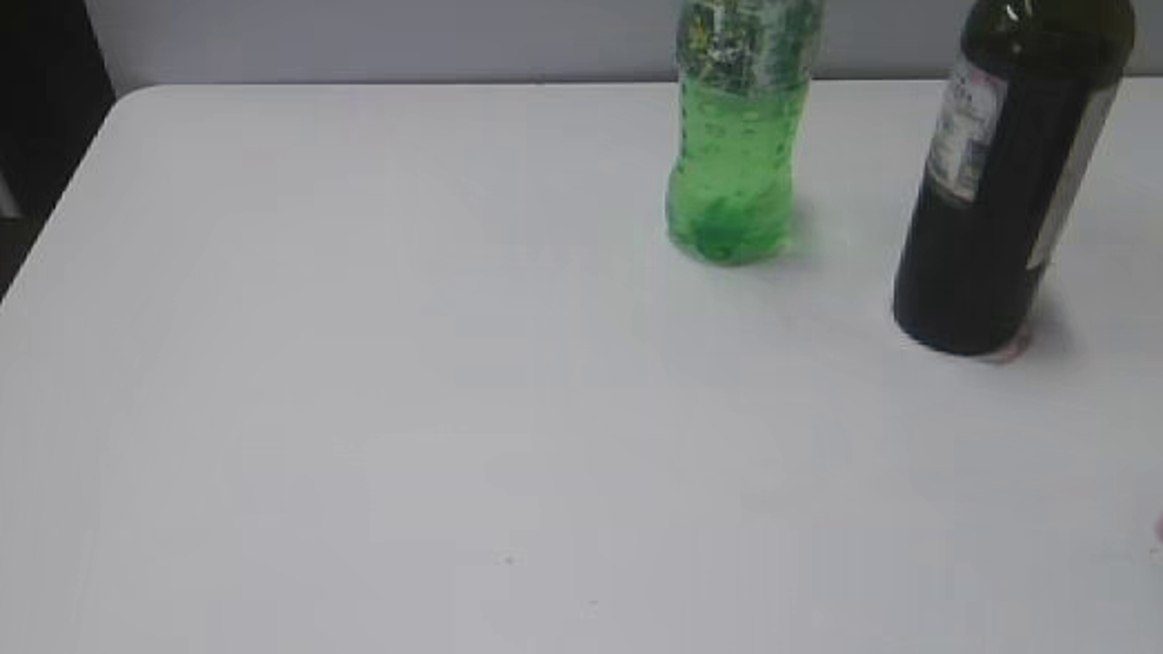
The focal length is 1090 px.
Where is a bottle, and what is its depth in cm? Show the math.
Position in the image: (1048, 38)
Endpoints: (938, 124), (1081, 174)
Apparent span = √((1081 - 938)² + (174 - 124)²) = 151 px
Real span ≈ 5.6 cm
Depth = focal length × real span / apparent span = 1090 × 5.6 / 151 = 40.4 cm
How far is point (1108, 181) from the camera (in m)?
0.570
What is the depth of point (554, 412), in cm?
46.7
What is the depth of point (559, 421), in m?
0.463
